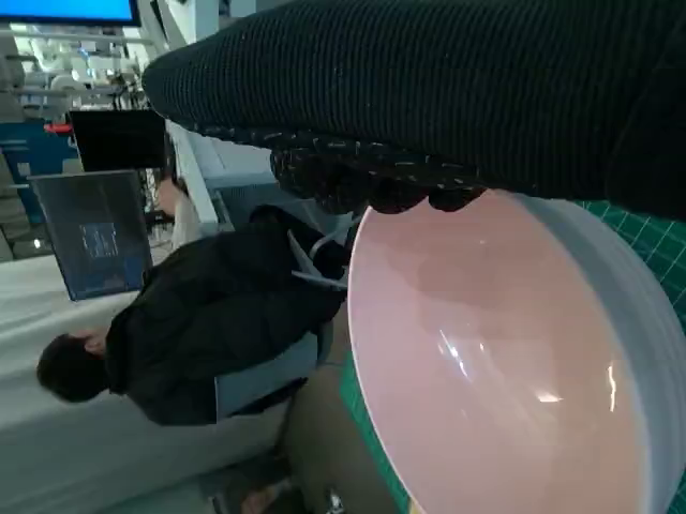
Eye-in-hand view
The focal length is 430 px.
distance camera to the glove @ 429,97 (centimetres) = 6.3
